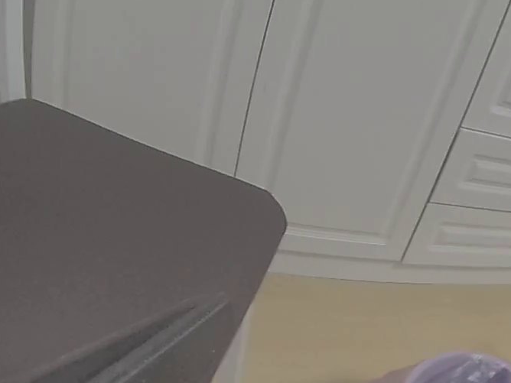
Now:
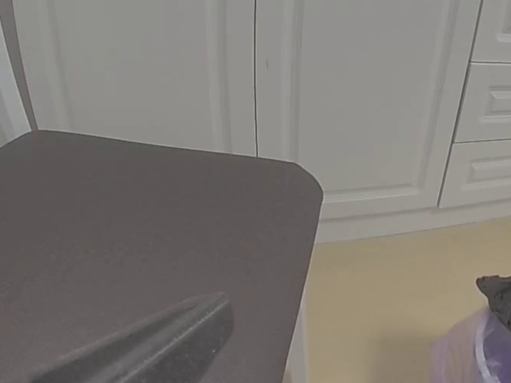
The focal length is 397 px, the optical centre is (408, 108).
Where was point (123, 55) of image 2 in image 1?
[130, 47]
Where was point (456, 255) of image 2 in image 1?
[410, 312]
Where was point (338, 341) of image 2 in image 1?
[274, 372]
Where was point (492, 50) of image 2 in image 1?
[483, 120]
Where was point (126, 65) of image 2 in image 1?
[131, 57]
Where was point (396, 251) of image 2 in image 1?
[351, 297]
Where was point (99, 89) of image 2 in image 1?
[100, 73]
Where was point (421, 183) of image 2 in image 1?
[389, 234]
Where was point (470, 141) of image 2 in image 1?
[445, 203]
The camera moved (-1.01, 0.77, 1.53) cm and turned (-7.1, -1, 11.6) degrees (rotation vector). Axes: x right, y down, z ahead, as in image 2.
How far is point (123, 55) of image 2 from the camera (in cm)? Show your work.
Match in image 1: (130, 47)
Lens distortion: too large to triangulate
Estimated depth ≈ 54.0 cm
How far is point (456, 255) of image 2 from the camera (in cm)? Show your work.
Match in image 1: (410, 312)
Lens distortion: too large to triangulate
Estimated depth ≈ 89.8 cm
